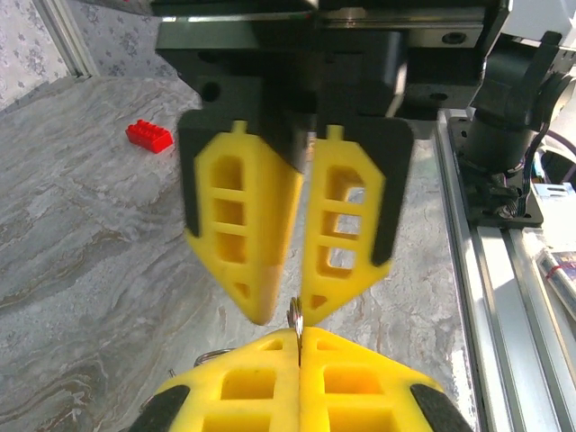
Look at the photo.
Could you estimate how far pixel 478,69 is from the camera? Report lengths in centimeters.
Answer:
Pixel 478,69 sits about 10.4 centimeters away.
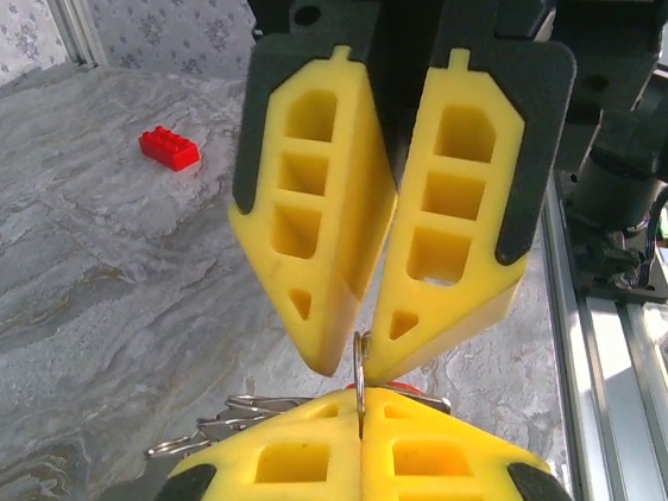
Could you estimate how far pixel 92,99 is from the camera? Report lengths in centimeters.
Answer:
Pixel 92,99 sits about 63.3 centimeters away.
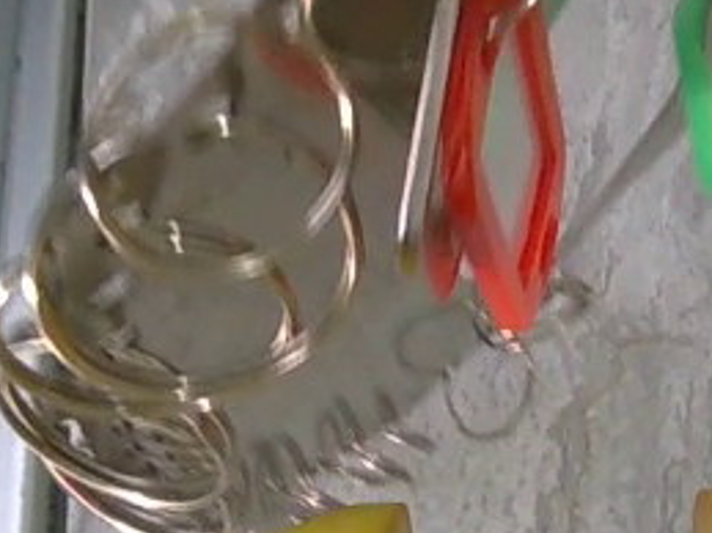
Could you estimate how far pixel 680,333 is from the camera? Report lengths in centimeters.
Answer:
Pixel 680,333 sits about 24.3 centimeters away.
